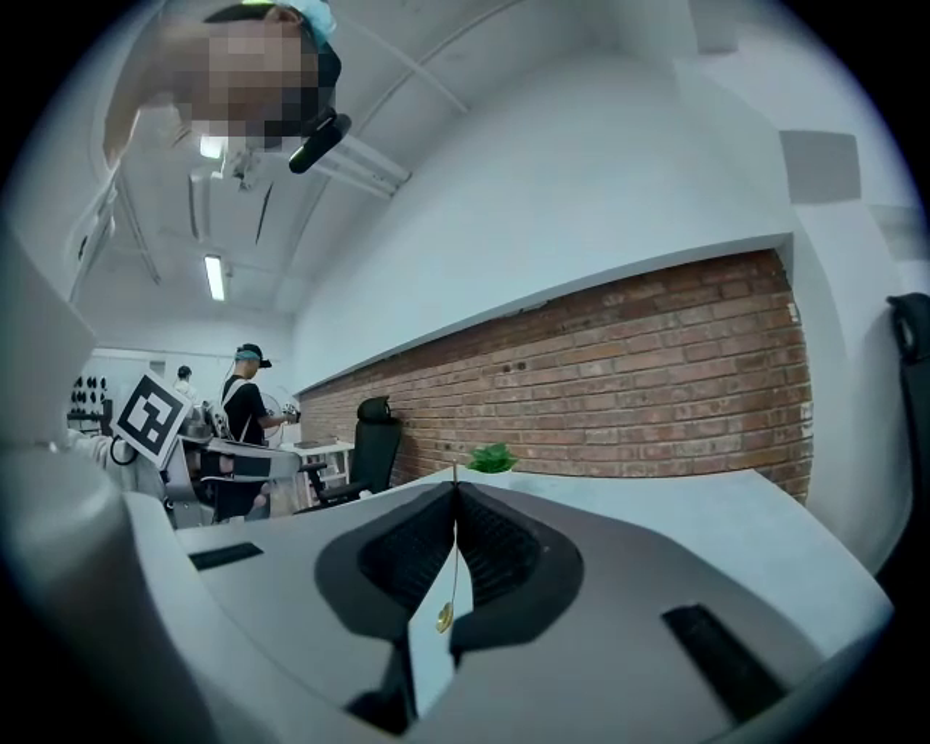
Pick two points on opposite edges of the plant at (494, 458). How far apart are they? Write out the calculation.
Physical size ~ 13.5 cm
Opposite edges: (472, 458), (516, 458)
Apparent size = 516 - 472 = 44 px
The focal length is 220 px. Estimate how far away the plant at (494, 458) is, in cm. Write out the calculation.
Depth = focal length * physical size / apparent size = 220 * 13.5 / 44 = 67.5 cm
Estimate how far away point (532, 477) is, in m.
0.780
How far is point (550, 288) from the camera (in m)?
0.687
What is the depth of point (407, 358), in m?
1.386
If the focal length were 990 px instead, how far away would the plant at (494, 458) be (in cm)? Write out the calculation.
Depth = focal length * physical size / apparent size = 990 * 13.5 / 44 = 303.8 cm
